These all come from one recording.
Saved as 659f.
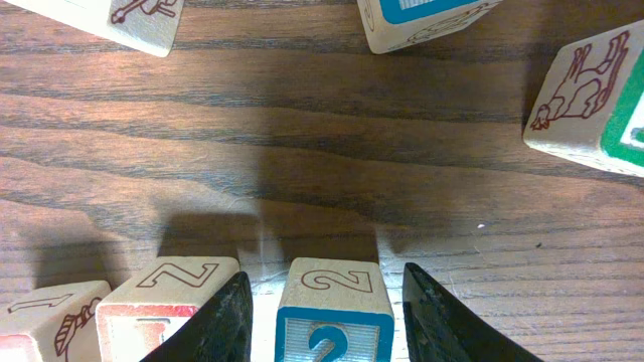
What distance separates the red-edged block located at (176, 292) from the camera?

Around 8.7 centimetres

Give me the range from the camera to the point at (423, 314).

Around 7.8 centimetres

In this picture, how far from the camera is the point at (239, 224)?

Around 10.9 centimetres

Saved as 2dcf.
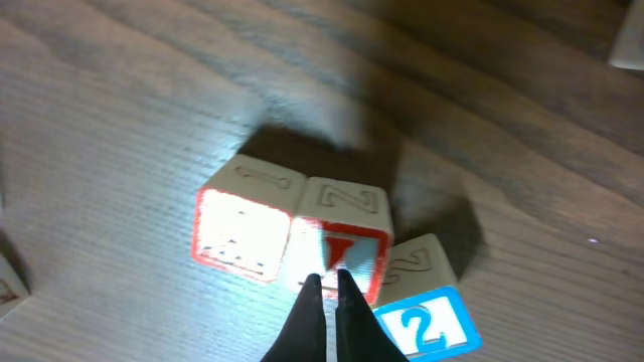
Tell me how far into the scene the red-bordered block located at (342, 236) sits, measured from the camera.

Around 9.9 centimetres

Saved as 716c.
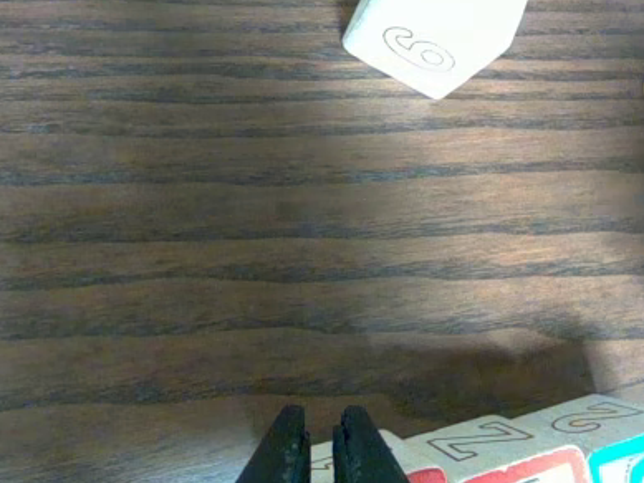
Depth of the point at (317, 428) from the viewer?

Around 12.4 centimetres

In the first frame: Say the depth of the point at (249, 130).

Around 10.3 centimetres

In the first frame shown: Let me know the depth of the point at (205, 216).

Around 10.9 centimetres

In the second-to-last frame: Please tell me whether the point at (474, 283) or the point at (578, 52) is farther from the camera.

The point at (474, 283)

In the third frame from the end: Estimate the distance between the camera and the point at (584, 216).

Around 10.3 centimetres

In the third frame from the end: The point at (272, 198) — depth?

Around 10.7 centimetres

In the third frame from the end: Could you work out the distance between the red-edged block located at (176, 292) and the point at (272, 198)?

Around 3.9 centimetres

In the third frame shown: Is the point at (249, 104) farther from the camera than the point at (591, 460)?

Yep

